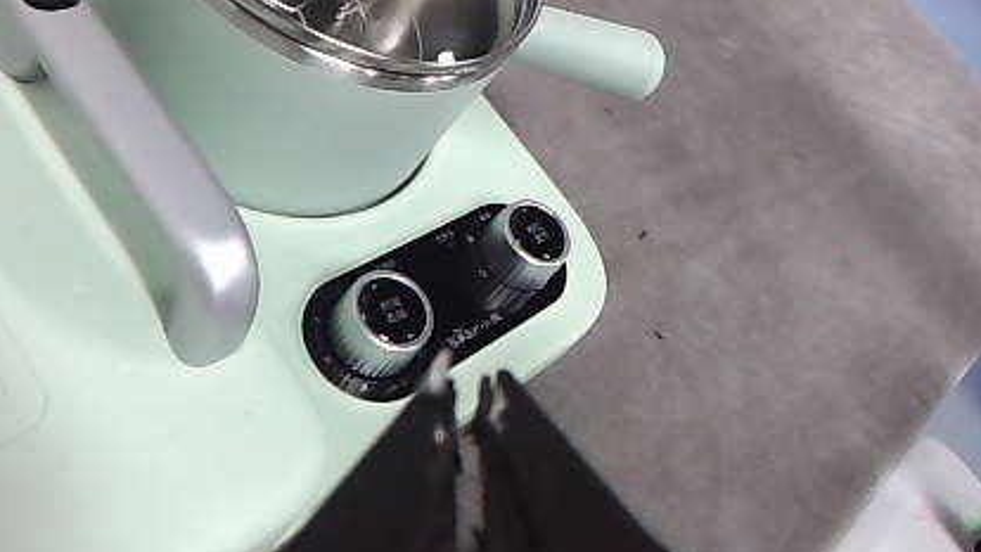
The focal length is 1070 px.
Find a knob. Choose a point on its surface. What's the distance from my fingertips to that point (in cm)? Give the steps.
Where the fingertips would meet: pixel (479, 408), depth ≈ 12.3 cm
Knob: pixel (382, 316), depth ≈ 37.8 cm
Ahead = object depth - fingertip depth = 37.8 - 12.3 = 25.5 cm
Right of the fingertips ≈ -3.2 cm
Down from the fingertips ≈ 2.9 cm
Total distance = √(ahead² + right² + down²) = √(25.5² + (-3.2)² + 2.9²) = 25.9 cm
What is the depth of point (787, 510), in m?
0.517
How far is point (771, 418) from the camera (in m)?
0.550
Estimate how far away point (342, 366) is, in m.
0.376
